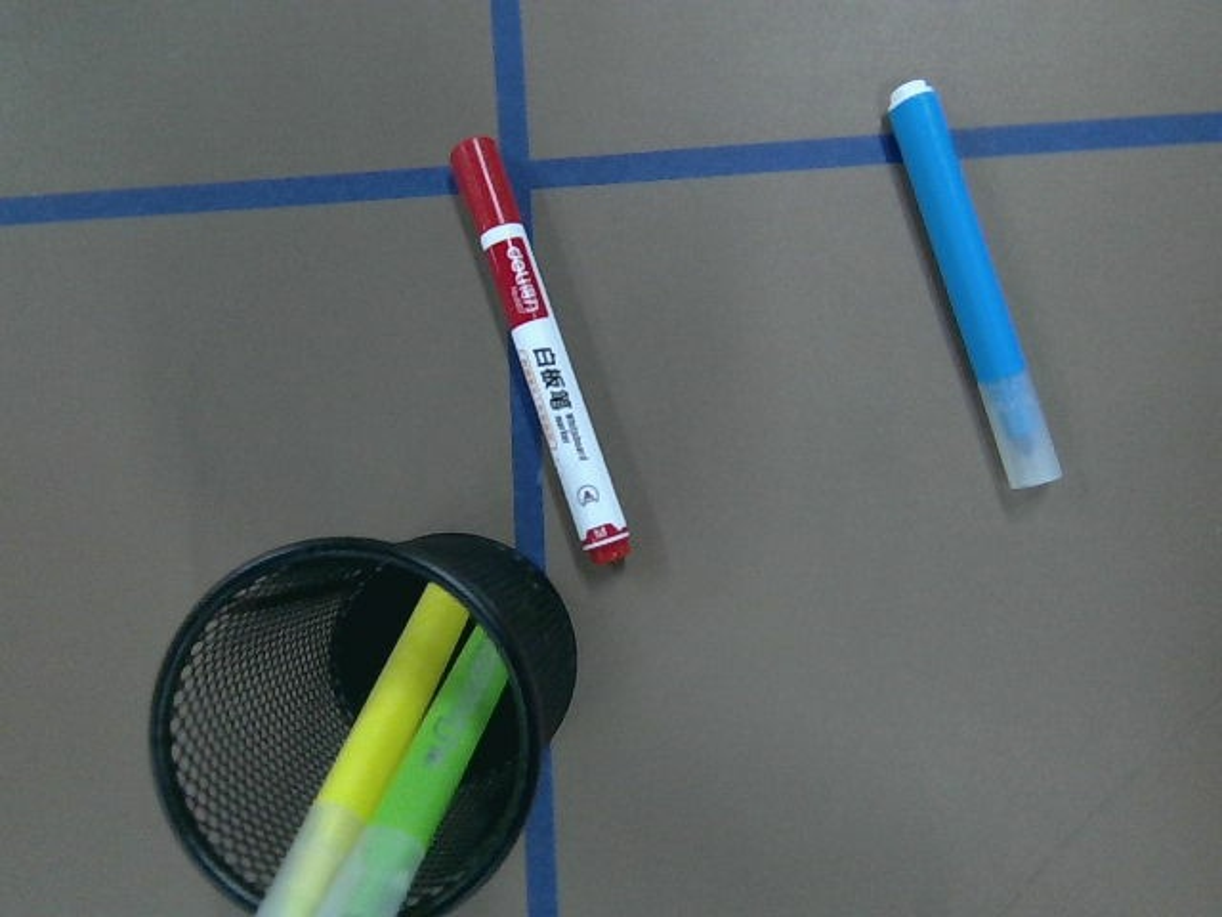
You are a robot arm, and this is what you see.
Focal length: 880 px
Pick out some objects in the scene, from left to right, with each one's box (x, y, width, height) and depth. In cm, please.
1. black mesh pen holder: [151, 533, 426, 384], 22.9 cm
2. yellow marker: [258, 585, 210, 332], 21.0 cm
3. green marker: [319, 629, 189, 288], 19.0 cm
4. red whiteboard marker: [451, 138, 179, 426], 27.6 cm
5. blue marker: [890, 80, 172, 409], 27.1 cm

